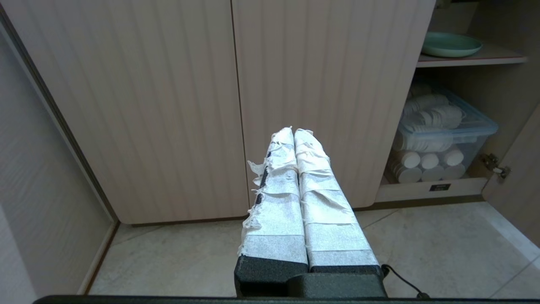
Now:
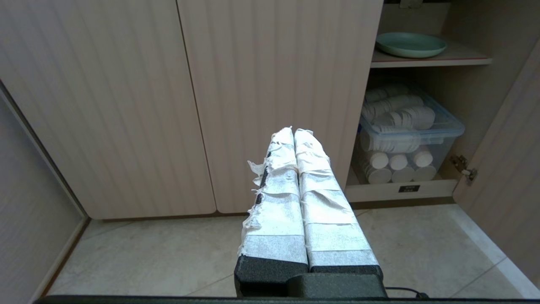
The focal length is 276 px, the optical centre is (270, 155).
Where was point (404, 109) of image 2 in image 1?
[433, 108]
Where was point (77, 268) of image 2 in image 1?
[111, 274]
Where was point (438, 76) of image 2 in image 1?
[464, 75]
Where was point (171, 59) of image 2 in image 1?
[220, 61]
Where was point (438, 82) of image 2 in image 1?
[464, 81]
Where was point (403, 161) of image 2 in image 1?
[434, 160]
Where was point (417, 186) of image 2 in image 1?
[448, 185]
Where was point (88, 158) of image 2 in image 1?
[125, 162]
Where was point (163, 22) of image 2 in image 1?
[216, 23]
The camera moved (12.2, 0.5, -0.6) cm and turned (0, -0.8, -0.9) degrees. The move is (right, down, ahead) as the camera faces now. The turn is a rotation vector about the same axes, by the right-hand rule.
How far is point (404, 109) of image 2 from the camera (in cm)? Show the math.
In image 1: (433, 108)
Lens distortion: small
Without the rotation = (433, 108) rotated by (0, 0.8, 0.9) degrees = (439, 110)
Disparity in x = 439 − 404 = 35 px
Pixels from centre = 439 − 270 = 169 px
Depth = (focal length × move right − pixels from centre × move ahead) / disparity = (276 × 12.2 − 169 × (-0.6)) / 35 = (3367.2 − (-101.4)) / 35 = 3468.6 / 35 = 99.1 cm
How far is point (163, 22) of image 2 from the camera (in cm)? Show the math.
In image 1: (216, 23)
Lens distortion: small
Without the rotation = (216, 23) rotated by (0, 0.8, 0.9) degrees = (222, 23)
Disparity in x = 222 − 163 = 59 px
Pixels from centre = 222 − 270 = -48 px
Depth = (focal length × move right − pixels from centre × move ahead) / disparity = (276 × 12.2 − (-48) × (-0.6)) / 59 = (3367.2 − 28.8) / 59 = 3338.4 / 59 = 56.6 cm
